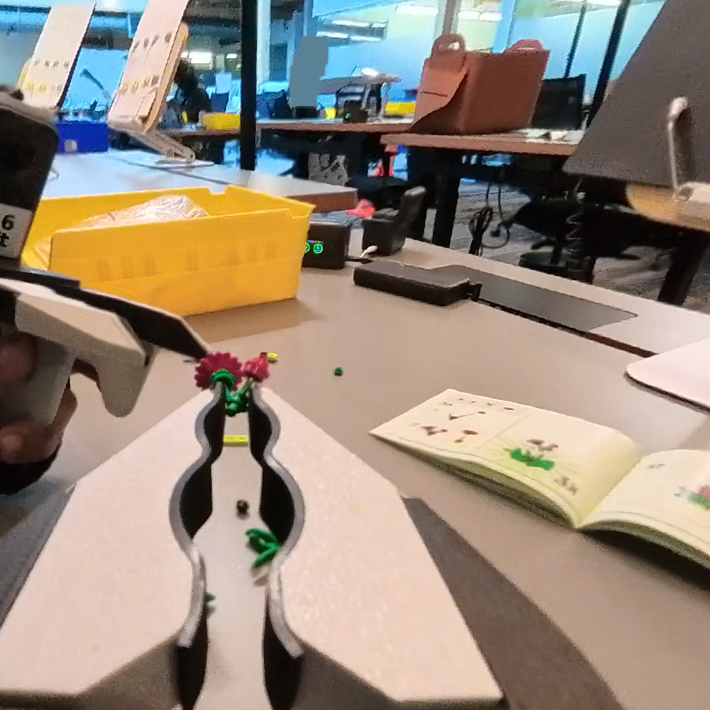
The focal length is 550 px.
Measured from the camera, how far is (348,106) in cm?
272.4

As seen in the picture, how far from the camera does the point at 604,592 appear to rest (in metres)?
0.272

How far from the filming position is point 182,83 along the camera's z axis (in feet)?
15.594

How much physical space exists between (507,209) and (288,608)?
4.623m

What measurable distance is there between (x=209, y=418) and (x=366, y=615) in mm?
59

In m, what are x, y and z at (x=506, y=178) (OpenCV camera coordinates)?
(0.498, -0.606, 2.258)

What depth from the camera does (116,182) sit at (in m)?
1.138

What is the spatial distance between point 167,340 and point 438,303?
46.6 cm

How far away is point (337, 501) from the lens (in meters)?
0.092

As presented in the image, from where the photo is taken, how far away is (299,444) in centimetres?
10.6

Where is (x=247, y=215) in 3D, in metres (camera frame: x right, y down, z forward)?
(-0.116, -0.139, 0.575)

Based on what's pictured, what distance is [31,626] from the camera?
0.195 feet

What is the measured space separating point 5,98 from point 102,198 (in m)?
0.426

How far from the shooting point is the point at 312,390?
0.444 meters

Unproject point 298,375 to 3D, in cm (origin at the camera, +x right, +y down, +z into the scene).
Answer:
(-5.2, 2.0, 46.6)

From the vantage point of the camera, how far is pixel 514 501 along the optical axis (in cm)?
33.4
